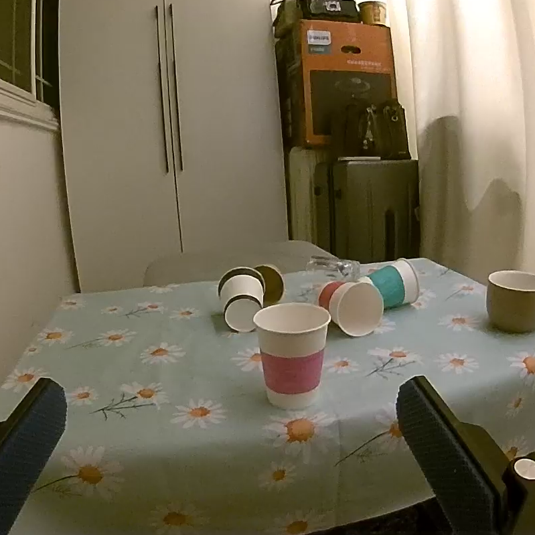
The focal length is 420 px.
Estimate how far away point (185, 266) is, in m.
1.168
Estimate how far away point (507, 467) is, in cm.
6.5
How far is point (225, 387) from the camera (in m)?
0.445
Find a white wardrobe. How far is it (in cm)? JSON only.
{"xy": [171, 119], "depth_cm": 174.0}
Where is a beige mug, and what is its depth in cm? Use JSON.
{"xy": [517, 297], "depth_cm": 45.8}
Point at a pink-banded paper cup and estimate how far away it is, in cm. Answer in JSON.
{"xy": [282, 361], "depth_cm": 37.4}
